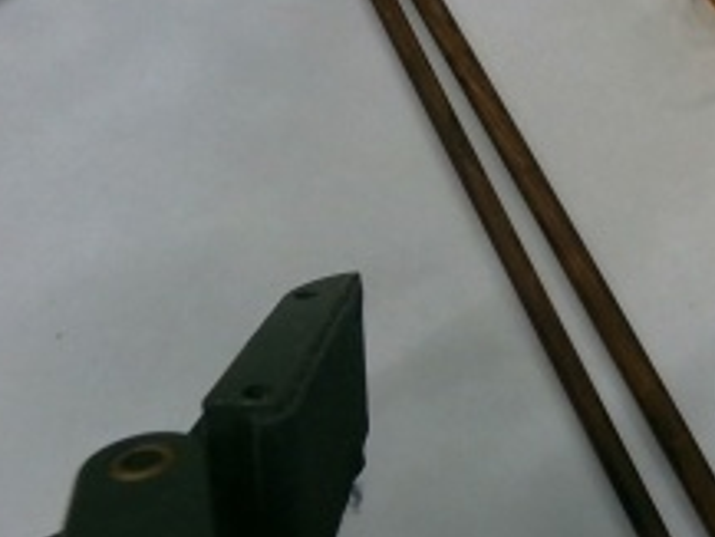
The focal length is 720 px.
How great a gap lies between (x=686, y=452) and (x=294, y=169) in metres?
0.099

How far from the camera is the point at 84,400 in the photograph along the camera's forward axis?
0.150 meters

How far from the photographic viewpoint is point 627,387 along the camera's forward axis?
13.9 cm

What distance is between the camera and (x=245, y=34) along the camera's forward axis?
6.06 inches

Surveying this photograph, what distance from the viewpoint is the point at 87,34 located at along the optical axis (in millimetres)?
157

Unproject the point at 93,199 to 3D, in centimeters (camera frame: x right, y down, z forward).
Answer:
(-5.1, -1.4, 15.4)

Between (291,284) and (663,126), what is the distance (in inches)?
3.31

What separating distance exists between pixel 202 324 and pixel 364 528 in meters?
0.051

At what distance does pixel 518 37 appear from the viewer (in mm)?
148

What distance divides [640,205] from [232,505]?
4.13 inches

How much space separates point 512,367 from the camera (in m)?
0.142

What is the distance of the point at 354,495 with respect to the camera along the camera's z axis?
5.61 inches

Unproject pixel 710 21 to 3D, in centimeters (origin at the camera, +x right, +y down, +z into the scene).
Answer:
(7.6, -5.4, 14.3)

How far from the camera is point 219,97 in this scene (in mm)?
153

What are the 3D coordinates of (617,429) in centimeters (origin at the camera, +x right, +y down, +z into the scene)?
(5.3, 3.3, 13.8)

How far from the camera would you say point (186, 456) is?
0.071 m

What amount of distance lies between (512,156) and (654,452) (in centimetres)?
6.7

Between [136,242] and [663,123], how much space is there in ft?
0.364
